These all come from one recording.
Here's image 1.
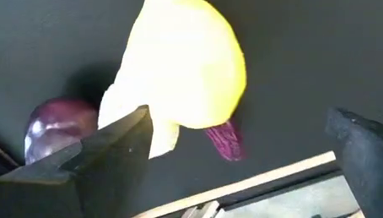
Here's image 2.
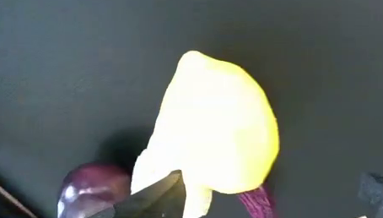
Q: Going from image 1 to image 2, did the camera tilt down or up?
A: up
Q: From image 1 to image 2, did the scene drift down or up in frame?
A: down
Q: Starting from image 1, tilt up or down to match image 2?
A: up
